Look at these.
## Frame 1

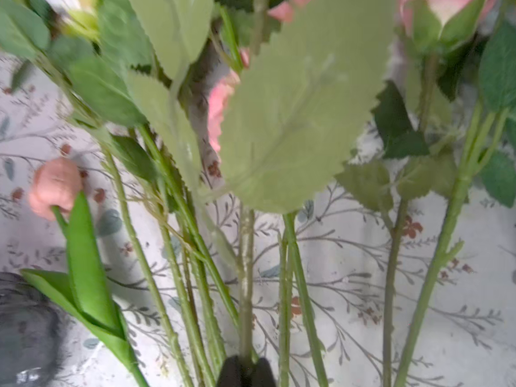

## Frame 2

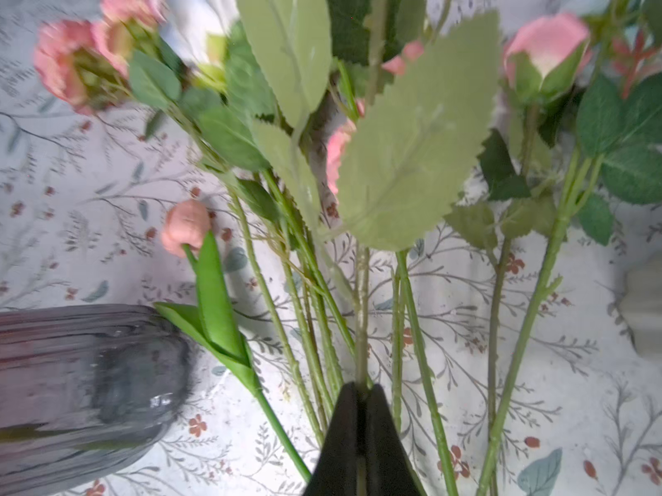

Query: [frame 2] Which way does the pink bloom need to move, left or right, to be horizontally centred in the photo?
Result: right
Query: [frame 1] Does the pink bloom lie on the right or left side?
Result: left
